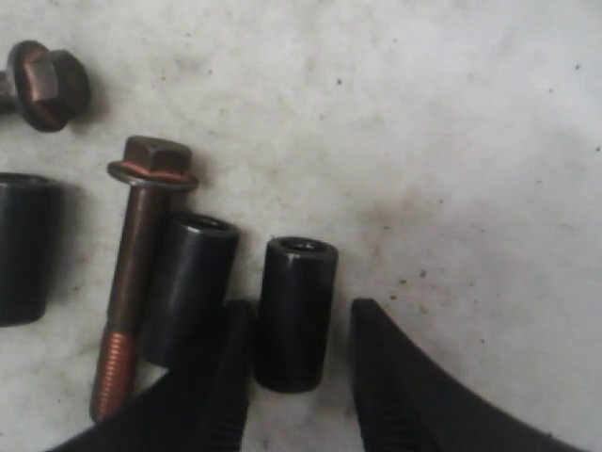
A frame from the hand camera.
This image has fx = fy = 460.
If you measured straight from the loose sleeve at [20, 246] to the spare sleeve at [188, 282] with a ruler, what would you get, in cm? 3.9
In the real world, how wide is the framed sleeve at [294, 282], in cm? 1.7
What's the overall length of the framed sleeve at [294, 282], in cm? 3.7
